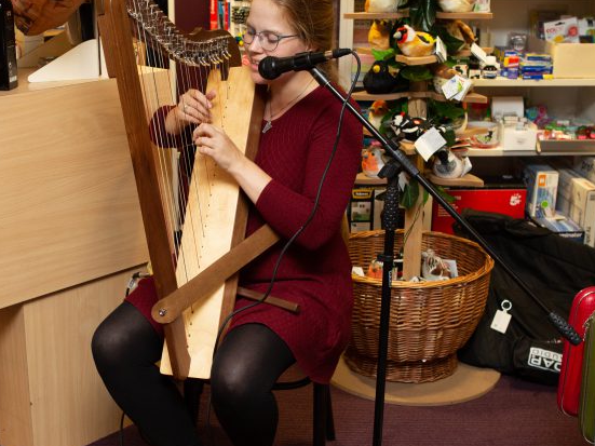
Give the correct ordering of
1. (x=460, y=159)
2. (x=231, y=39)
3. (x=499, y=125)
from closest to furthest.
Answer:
(x=231, y=39) → (x=460, y=159) → (x=499, y=125)

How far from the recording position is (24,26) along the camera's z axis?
2334 mm

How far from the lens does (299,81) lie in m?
2.17

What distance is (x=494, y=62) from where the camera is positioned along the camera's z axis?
3.15 metres

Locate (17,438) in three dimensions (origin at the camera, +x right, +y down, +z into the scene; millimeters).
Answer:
(-746, 578, 2400)

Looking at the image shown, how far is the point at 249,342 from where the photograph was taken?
6.51 ft

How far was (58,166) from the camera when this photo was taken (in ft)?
7.19

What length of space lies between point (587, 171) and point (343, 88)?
194cm

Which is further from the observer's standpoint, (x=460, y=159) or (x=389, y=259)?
(x=460, y=159)

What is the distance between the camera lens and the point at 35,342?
228 cm

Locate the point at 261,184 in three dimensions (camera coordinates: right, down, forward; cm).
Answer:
(-8, -8, 198)

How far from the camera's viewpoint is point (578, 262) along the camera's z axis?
128 inches

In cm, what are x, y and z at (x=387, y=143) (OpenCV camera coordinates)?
(17, -15, 179)

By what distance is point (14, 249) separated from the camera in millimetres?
2150

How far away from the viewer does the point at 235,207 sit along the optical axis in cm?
204

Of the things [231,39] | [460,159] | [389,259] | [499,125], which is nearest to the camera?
[389,259]

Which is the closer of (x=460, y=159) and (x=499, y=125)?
(x=460, y=159)

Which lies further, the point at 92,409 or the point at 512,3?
the point at 512,3

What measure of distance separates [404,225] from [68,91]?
4.25 feet

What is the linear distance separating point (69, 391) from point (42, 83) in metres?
0.81

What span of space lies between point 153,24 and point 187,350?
70 centimetres

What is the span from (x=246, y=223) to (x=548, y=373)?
1.32 meters

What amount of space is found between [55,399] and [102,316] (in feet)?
0.81
